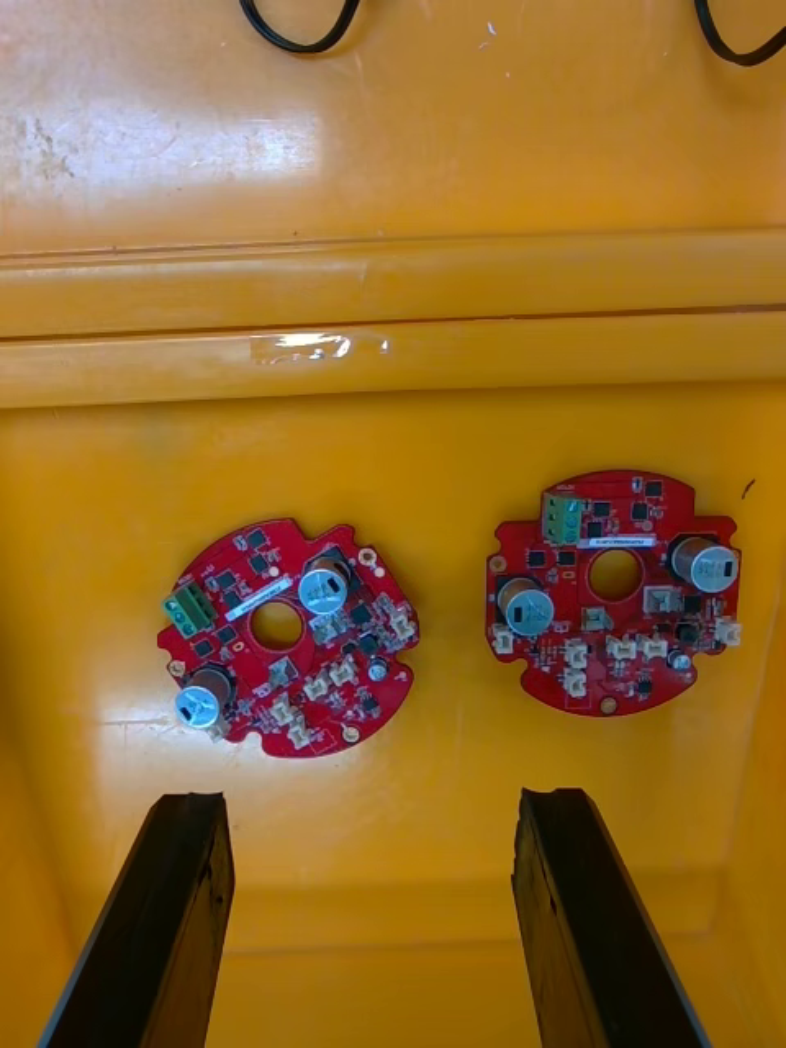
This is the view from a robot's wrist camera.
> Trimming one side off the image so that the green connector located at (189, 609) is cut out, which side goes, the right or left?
left
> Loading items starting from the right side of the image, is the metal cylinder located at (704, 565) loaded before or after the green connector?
before
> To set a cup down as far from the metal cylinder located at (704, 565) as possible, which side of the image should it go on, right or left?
left
